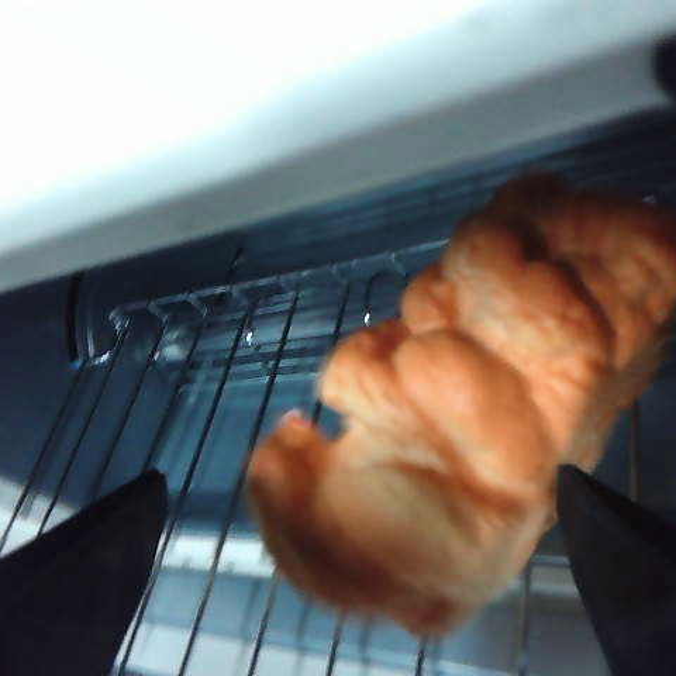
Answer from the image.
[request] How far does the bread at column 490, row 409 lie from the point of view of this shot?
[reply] The z-distance from the camera to the bread at column 490, row 409 is 0.113 m.
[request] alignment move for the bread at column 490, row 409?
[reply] Depth aside, aligning with the bread at column 490, row 409 needs a move of 0.022 m right and 0.019 m up.
